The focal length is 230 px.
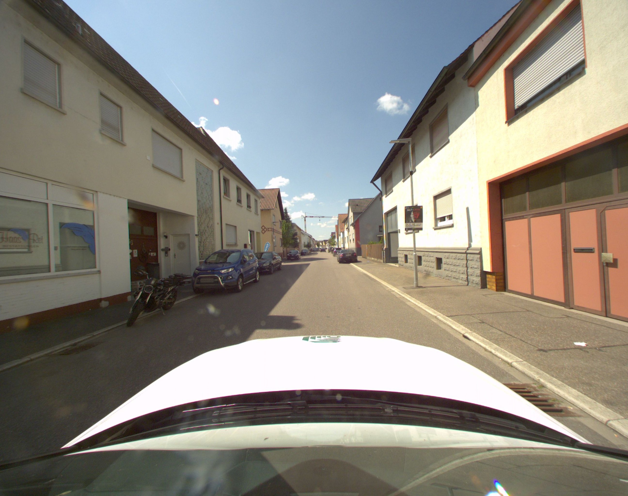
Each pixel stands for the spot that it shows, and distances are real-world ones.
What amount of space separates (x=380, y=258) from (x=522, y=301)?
1570 cm

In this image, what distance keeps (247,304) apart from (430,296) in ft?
17.2

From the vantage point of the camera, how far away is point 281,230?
37.3 m

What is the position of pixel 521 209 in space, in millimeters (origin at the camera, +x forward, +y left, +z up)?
(6257, -5393, 971)

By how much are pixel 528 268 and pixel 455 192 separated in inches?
139

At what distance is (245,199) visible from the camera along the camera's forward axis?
1965 centimetres

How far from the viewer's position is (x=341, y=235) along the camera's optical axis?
61117mm

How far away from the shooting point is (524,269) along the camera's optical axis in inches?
236

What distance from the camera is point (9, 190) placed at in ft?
16.0

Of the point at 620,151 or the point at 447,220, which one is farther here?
the point at 447,220

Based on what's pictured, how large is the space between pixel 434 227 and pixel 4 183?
41.2ft

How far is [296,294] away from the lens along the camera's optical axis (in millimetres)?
7787

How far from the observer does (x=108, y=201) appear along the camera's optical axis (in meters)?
7.04

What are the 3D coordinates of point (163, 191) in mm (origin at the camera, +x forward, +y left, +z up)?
(9566, 6291, 2221)

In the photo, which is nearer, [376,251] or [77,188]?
[77,188]

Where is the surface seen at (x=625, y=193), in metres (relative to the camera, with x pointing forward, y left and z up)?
(3.86, -5.05, 0.86)

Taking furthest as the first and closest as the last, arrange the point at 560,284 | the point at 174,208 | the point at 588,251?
the point at 174,208
the point at 560,284
the point at 588,251

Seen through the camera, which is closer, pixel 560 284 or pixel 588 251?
pixel 588 251

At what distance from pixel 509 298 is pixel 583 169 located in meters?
3.05

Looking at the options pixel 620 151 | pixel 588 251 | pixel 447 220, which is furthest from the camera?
pixel 447 220

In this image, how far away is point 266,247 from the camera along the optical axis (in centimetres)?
2478

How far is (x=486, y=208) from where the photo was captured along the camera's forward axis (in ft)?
22.4

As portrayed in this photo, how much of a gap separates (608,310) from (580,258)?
993 mm
